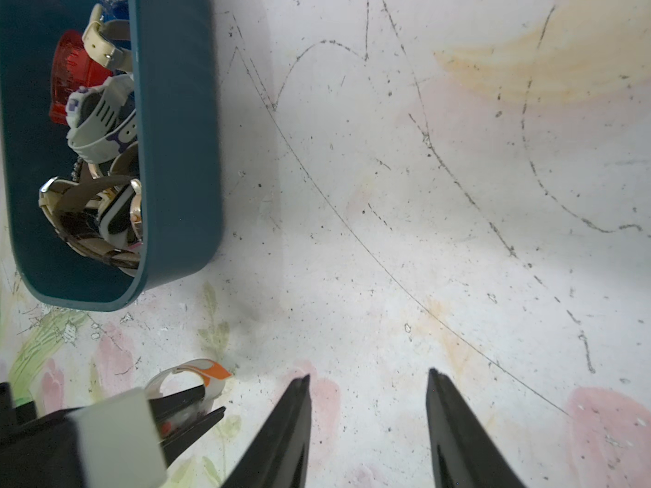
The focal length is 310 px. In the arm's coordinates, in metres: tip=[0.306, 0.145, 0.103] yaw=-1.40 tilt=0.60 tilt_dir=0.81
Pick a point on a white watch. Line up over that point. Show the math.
White watch: pixel (100, 114)
Going straight down, the gripper lands at: (425, 313)
Offset right in the picture ≈ -0.213 m
Offset up in the picture ≈ 0.115 m
Picture right, in the arm's axes = (cos(yaw), sin(yaw)) = (cos(-1.40), sin(-1.40)) = (0.170, -0.985)
Picture up, in the arm's axes = (-sin(yaw), cos(yaw)) = (0.985, 0.170)
Move = offset right × picture right + offset up × picture up = -0.213 × (0.170, -0.985) + 0.115 × (0.985, 0.170) = (0.077, 0.229) m
Goal = tip + move = (0.306, 0.145) + (0.077, 0.229) = (0.383, 0.374) m
Distance to move = √(0.077² + 0.229²) = 0.242 m
Lined up to begin with (within 0.02 m)? 0.242 ≥ 0.02, so no
